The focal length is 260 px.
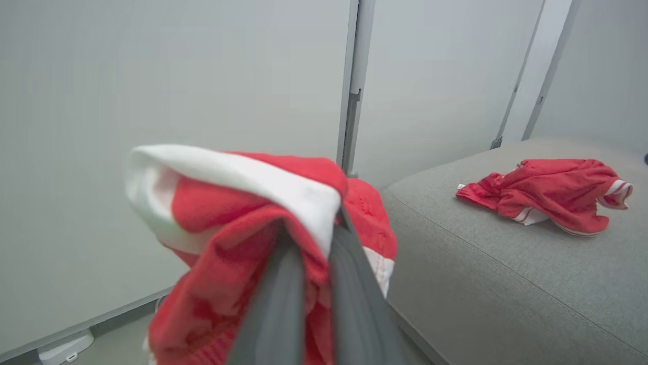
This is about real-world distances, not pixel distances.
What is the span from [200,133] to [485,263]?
21.64 inches

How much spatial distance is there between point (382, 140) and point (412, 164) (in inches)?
10.00

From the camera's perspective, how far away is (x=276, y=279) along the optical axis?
0.214 ft

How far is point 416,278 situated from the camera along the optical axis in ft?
1.56

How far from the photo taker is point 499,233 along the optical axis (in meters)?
0.40

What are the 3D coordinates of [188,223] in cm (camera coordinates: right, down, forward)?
(-3.9, 1.2, 7.4)

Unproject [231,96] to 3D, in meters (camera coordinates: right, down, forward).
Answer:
(-0.186, -0.174, 0.510)

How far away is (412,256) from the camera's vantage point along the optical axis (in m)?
0.48

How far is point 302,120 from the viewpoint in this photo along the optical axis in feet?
2.08

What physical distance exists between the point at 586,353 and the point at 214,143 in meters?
0.66

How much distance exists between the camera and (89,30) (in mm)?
347

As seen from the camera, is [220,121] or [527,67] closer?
[220,121]

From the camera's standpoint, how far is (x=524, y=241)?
1.261 ft

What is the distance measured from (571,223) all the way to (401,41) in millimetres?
597

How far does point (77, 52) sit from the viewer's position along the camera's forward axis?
0.35m

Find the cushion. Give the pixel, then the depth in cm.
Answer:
[486,276], 37.8 cm

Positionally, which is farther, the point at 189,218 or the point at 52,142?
the point at 52,142

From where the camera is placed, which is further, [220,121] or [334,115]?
[334,115]
